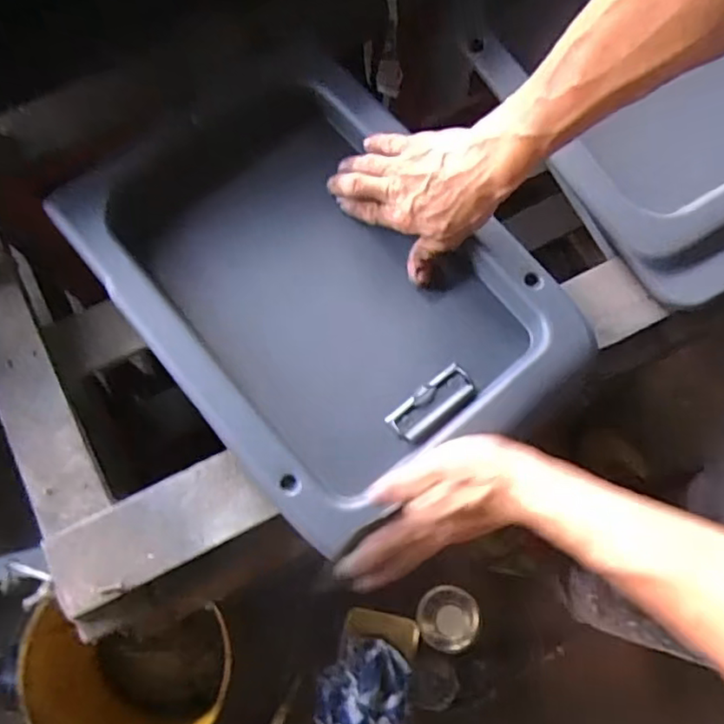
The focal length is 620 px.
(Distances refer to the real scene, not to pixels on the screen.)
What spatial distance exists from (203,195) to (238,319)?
0.12 metres

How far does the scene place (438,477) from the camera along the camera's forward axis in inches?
15.47

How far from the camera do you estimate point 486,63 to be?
1.973 feet

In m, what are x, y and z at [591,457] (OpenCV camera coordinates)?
(0.422, 0.176, 1.136)

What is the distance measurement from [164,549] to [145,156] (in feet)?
1.10

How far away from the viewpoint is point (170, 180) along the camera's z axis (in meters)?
0.56

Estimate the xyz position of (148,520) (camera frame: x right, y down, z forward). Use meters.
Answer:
(-0.169, 0.125, 0.491)

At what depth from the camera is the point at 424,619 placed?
0.98 meters

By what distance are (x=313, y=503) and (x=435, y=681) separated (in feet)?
1.94

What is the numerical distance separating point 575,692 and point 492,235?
2.806 feet

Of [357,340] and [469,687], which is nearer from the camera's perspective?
[357,340]

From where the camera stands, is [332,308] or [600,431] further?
[600,431]

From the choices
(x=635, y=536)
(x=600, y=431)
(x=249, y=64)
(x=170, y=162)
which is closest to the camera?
(x=635, y=536)

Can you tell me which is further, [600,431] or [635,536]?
[600,431]

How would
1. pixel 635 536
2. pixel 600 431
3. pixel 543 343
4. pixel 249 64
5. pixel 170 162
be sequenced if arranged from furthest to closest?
pixel 600 431 → pixel 249 64 → pixel 170 162 → pixel 543 343 → pixel 635 536

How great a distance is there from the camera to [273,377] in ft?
1.71

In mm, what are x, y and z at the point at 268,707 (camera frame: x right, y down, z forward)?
(-154, 569, 1018)

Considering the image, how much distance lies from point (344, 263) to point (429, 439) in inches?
6.89

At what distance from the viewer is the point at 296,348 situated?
533mm

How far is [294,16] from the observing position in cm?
68.9

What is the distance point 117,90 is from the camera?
667 millimetres

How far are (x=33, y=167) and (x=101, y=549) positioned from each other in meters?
0.40

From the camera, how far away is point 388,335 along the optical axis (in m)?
0.54
